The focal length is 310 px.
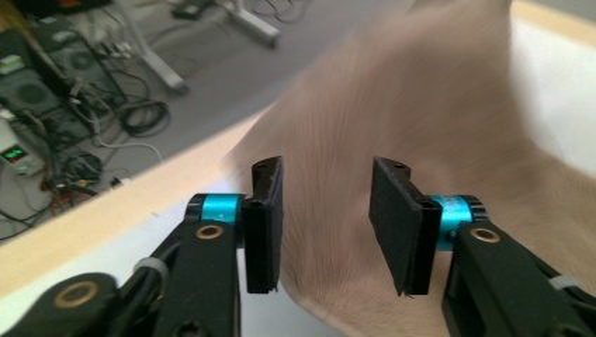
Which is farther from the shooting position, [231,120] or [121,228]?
[231,120]

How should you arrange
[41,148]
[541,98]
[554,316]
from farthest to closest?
1. [41,148]
2. [541,98]
3. [554,316]

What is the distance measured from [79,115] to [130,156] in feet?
0.949

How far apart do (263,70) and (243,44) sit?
283 mm

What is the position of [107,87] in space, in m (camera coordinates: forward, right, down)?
(1.377, -0.867, -0.368)

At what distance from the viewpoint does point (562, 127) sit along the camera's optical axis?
0.347 metres

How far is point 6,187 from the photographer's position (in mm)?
1204

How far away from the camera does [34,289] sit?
285 mm

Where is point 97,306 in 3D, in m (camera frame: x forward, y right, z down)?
(0.051, -0.034, 0.023)

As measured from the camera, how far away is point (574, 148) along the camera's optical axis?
32.8cm

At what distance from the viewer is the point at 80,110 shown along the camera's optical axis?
129.3 cm

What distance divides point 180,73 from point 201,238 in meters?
1.693

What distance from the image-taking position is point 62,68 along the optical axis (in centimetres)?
121.7

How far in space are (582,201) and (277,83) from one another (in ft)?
4.322

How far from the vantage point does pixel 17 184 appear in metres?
1.207

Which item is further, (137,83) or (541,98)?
(137,83)

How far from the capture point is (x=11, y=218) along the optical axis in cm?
112.0

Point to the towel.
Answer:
[420, 106]
